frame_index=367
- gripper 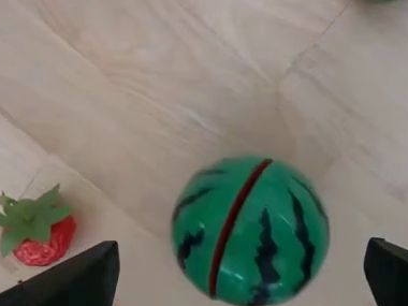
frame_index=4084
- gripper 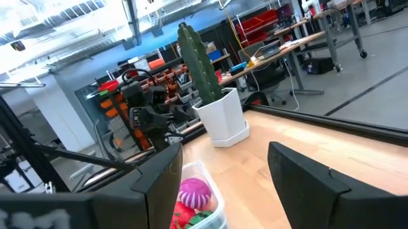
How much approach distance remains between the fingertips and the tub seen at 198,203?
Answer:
16.2 cm in the pointing direction.
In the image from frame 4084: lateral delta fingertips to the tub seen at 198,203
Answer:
2.1 cm to the left.
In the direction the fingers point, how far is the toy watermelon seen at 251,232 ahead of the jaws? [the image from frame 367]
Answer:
About 1.2 cm, forward only.
